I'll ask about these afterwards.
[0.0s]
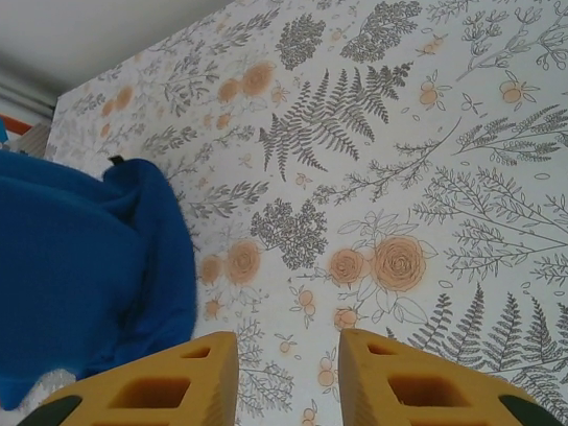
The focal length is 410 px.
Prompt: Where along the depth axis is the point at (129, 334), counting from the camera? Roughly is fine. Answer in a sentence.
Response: The point at (129, 334) sits about 415 mm away.

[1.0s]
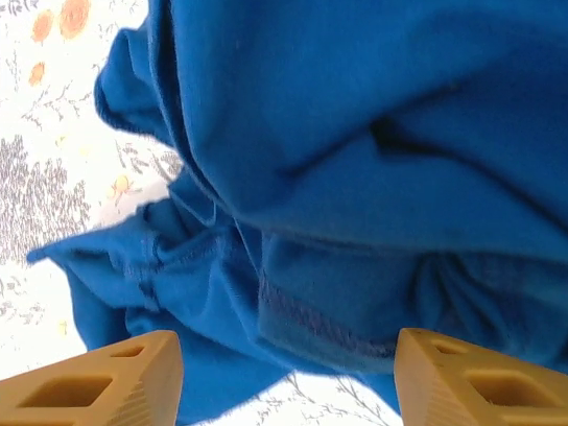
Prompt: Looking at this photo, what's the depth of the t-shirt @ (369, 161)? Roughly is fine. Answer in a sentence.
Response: That's 87 mm.

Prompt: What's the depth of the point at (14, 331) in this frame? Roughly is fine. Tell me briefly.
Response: 298 mm, roughly.

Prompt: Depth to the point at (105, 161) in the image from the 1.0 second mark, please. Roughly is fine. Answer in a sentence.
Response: I'd say 264 mm.

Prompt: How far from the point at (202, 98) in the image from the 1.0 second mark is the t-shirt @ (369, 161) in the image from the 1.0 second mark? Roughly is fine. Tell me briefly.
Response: About 37 mm apart.

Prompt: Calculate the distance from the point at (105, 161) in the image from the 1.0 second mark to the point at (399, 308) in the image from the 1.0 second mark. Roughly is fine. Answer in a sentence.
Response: I'd say 221 mm.

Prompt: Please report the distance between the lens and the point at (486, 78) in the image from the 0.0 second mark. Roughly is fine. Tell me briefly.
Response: Around 288 mm.

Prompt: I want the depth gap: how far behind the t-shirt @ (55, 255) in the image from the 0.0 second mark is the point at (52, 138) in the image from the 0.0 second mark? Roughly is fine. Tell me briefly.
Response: 364 mm behind.

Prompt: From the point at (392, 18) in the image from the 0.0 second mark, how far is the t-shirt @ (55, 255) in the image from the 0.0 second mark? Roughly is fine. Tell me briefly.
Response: Close to 351 mm.

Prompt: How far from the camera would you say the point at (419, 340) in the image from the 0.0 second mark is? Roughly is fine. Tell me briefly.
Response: Somewhere near 272 mm.

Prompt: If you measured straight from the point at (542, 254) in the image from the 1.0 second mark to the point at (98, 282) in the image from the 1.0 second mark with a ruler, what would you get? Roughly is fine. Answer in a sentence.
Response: That's roughly 176 mm.

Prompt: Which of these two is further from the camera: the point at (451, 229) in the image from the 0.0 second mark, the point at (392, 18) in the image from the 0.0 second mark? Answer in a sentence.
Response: The farther one is the point at (392, 18) in the image from the 0.0 second mark.

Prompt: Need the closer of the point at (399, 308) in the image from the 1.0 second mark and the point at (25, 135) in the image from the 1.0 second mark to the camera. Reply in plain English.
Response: Should be the point at (399, 308) in the image from the 1.0 second mark.

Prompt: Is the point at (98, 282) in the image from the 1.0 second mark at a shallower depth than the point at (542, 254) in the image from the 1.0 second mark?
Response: No.

